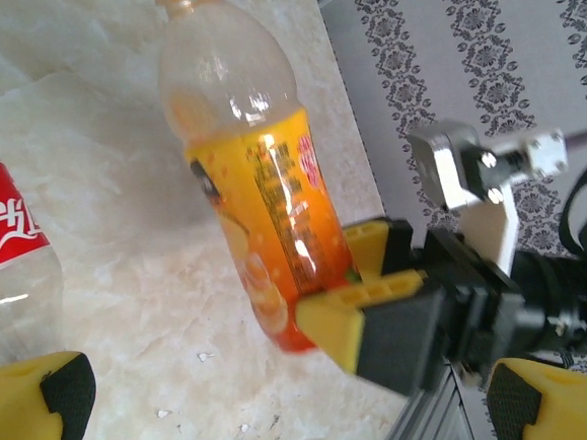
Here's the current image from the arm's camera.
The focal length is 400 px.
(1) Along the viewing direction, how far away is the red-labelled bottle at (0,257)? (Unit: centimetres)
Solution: Around 16.9 centimetres.
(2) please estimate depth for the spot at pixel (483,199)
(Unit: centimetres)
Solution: Around 19.2 centimetres.
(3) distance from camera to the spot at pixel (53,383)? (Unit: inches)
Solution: Around 3.1 inches.
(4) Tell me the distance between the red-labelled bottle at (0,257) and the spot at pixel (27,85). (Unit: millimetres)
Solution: Around 145 millimetres.
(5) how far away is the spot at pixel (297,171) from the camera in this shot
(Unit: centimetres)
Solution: Around 18.5 centimetres.
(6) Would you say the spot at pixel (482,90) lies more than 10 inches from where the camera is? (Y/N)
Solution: Y.
